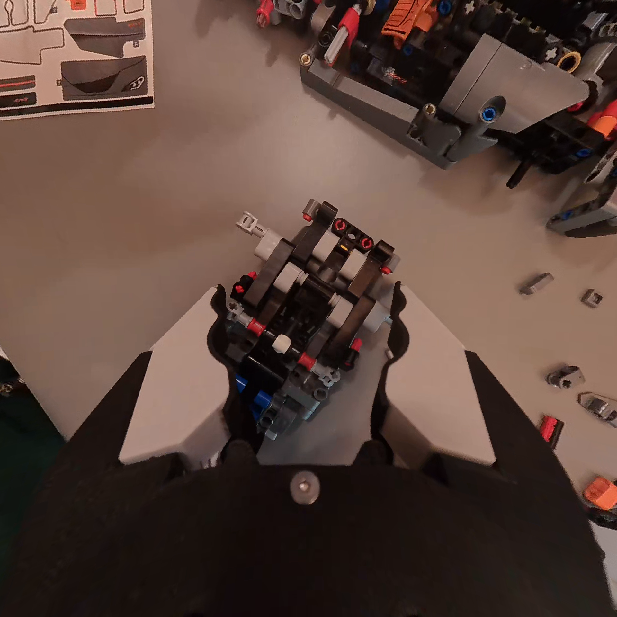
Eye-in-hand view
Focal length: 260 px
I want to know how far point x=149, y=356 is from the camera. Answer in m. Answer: Point x=149, y=356 sits about 0.084 meters away.
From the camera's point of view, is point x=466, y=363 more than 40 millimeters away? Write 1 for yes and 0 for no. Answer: 1
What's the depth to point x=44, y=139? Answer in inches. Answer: Depth: 6.7 inches.
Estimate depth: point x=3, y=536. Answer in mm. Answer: Depth: 145 millimeters.
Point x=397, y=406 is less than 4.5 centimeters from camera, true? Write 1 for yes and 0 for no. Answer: 0
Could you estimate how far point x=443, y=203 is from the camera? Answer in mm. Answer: That's 150 millimeters.
